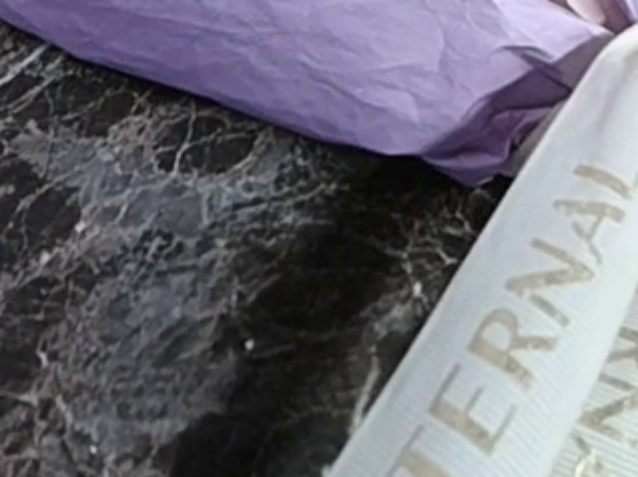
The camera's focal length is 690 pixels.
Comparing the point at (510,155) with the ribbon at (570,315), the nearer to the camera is the ribbon at (570,315).
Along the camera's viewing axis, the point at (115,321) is 0.113 metres out.
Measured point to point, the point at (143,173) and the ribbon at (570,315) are 0.084 metres apart.
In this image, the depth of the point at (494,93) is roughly 0.114 metres.
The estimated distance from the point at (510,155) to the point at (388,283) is 0.033 metres.
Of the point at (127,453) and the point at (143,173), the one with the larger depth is the point at (143,173).
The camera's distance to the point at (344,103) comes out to 0.121 metres.
